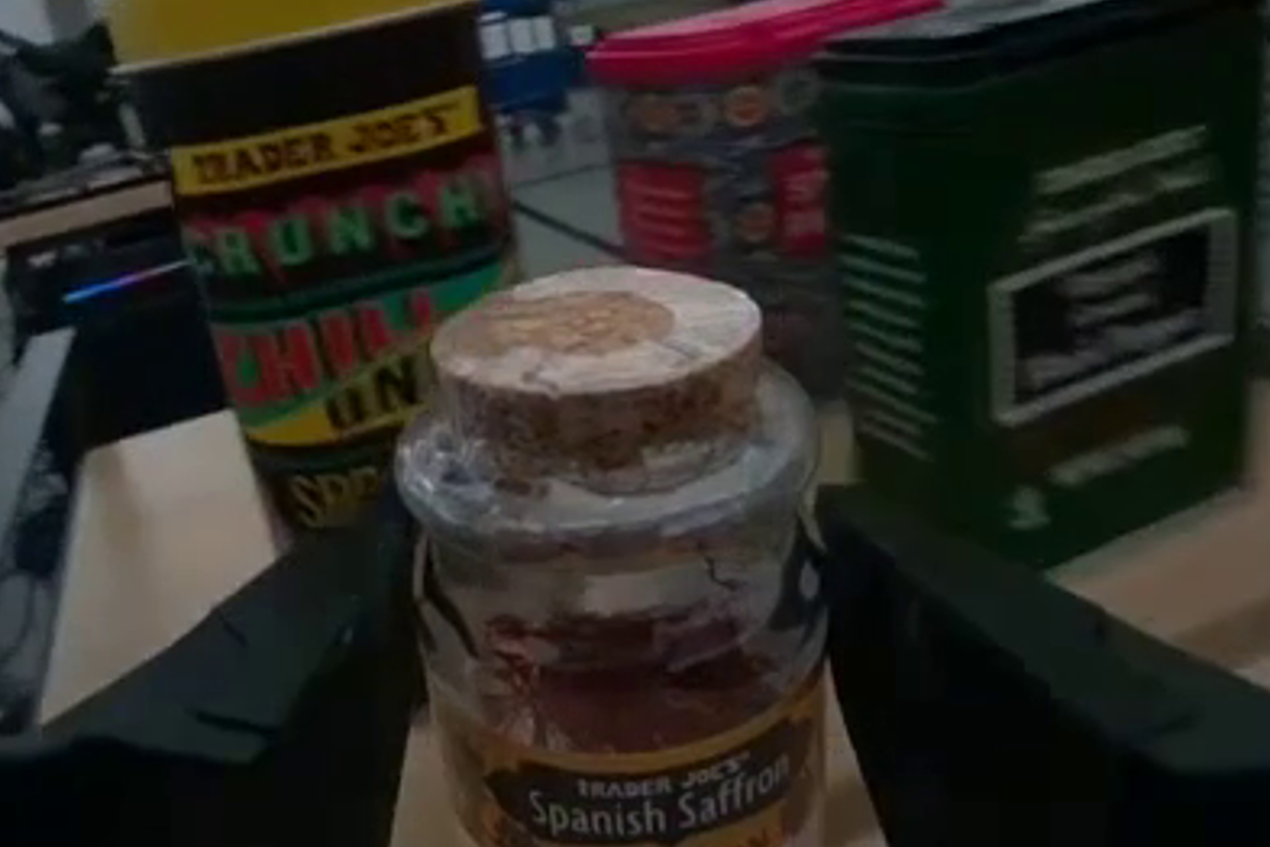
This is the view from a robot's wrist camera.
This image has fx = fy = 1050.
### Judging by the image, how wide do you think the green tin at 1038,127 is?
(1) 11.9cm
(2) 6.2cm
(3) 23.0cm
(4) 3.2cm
2

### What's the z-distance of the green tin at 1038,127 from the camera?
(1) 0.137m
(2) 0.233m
1

